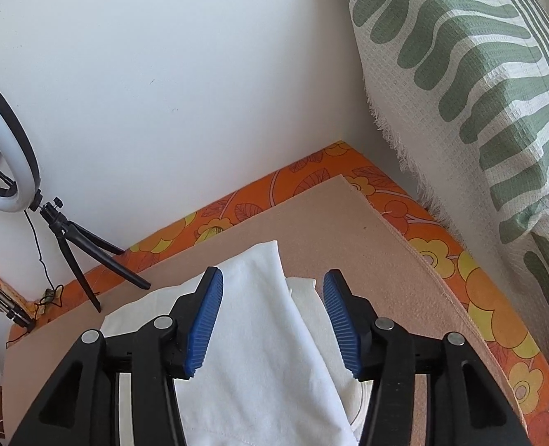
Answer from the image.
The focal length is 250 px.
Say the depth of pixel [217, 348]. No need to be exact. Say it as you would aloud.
Seventeen centimetres.

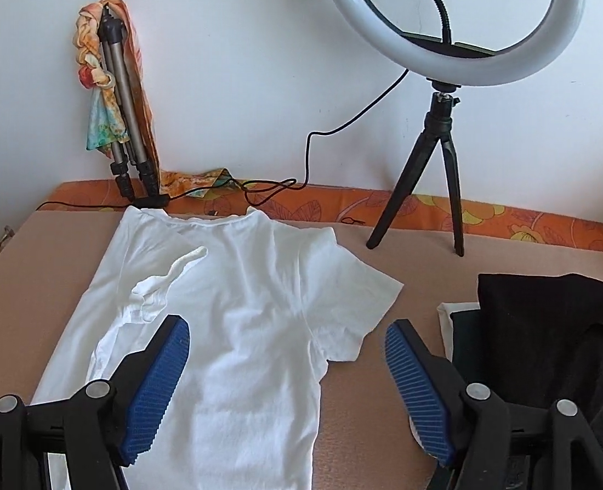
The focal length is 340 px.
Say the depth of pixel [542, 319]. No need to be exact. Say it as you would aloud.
Twenty-five centimetres.

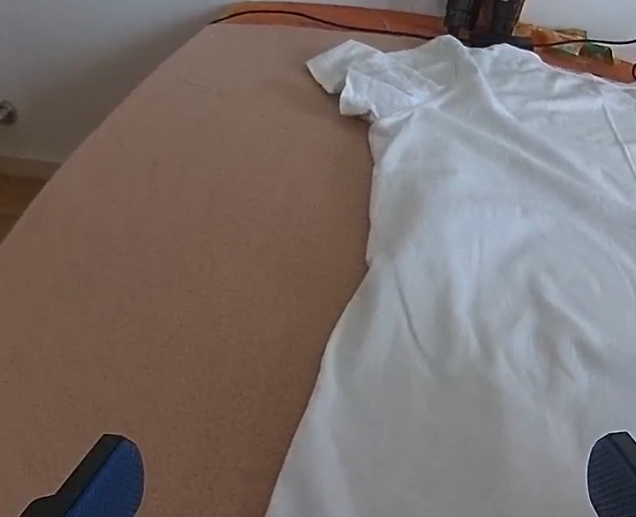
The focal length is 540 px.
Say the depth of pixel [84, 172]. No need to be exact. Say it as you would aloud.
Thirty-five centimetres.

